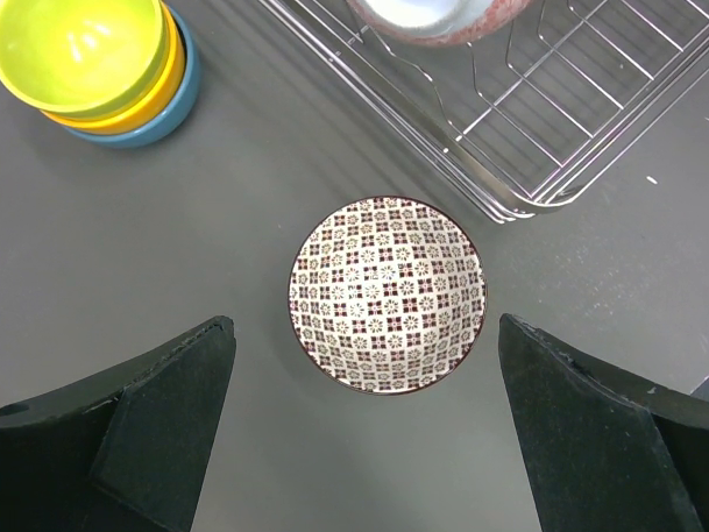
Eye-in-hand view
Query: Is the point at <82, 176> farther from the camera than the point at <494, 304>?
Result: yep
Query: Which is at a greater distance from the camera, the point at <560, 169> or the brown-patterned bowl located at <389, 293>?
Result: point at <560, 169>
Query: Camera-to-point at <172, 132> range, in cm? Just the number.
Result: 36.2
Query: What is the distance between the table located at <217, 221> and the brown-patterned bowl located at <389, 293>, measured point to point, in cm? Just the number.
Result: 15.5
